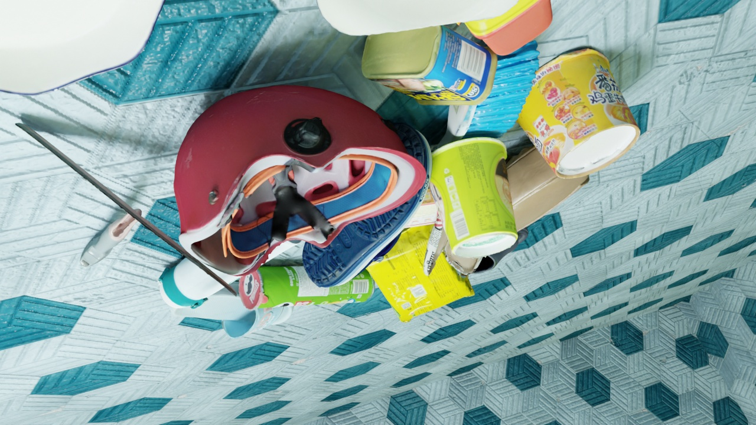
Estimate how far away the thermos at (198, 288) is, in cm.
75.3
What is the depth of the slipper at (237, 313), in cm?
92.4
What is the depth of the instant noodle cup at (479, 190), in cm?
67.4
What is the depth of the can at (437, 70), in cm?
51.3
